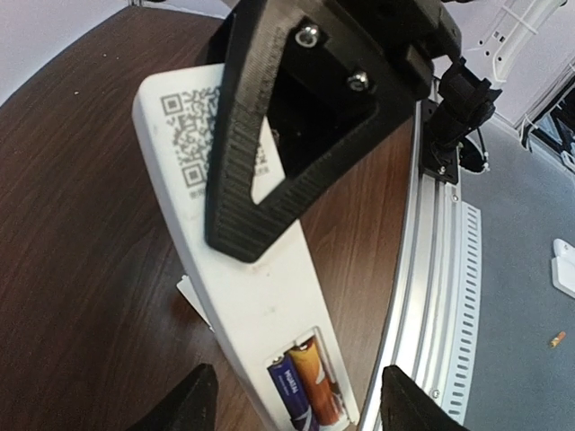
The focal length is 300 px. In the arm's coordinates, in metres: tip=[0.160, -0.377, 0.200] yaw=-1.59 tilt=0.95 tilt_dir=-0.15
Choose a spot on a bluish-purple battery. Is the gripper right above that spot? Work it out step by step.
Bluish-purple battery: at (286, 386)
Spot straight below the gripper: (298, 381)
Error right in the image ~ -0.004 m
Error up in the image ~ -0.002 m
Image right, in the arm's axes = (cos(yaw), sin(yaw)) = (cos(-1.59), sin(-1.59)) = (-0.019, -1.000)
Image up, in the arm's axes = (-sin(yaw), cos(yaw)) = (1.000, -0.019)
Move = error right * image right + error up * image up = -0.004 * (-0.019, -1.000) + (-0.002) * (1.000, -0.019) = (-0.002, 0.004) m
New position = tip + move = (0.160, -0.377) + (-0.002, 0.004) = (0.158, -0.373) m
Length of the move = sqrt((-0.002)**2 + 0.004**2) = 0.004 m
Lined up (within 0.02 m)? 0.004 < 0.02, so yes
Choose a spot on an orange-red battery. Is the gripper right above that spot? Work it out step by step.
Orange-red battery: at (314, 370)
Spot straight below the gripper: (298, 381)
Error right in the image ~ 0.007 m
Error up in the image ~ 0.004 m
Image right, in the arm's axes = (cos(yaw), sin(yaw)) = (cos(-1.59), sin(-1.59)) = (-0.019, -1.000)
Image up, in the arm's axes = (-sin(yaw), cos(yaw)) = (1.000, -0.019)
Move = error right * image right + error up * image up = 0.007 * (-0.019, -1.000) + 0.004 * (1.000, -0.019) = (0.004, -0.007) m
New position = tip + move = (0.160, -0.377) + (0.004, -0.007) = (0.164, -0.384) m
Length of the move = sqrt(0.004**2 + (-0.007)**2) = 0.008 m
Lined up (within 0.02 m)? 0.008 < 0.02, so yes
